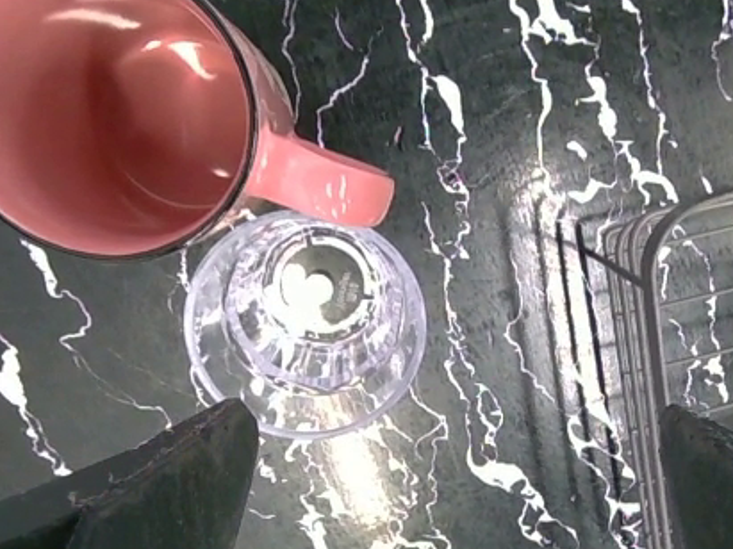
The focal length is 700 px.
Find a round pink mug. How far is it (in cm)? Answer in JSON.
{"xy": [113, 114], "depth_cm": 29.1}
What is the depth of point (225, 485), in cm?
12.7
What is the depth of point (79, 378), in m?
0.325
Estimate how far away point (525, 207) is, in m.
0.335
